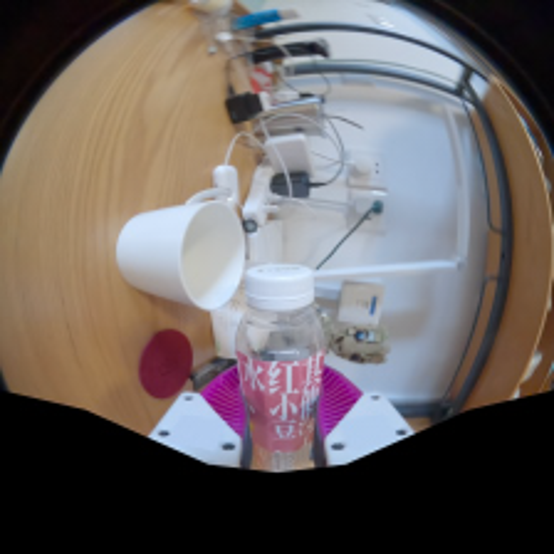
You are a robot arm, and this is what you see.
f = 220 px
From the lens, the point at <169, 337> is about 20.5 cm away.
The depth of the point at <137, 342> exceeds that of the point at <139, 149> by 2.8 cm.
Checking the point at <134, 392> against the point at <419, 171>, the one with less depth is the point at <134, 392>.
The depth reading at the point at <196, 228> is 16.7 cm.
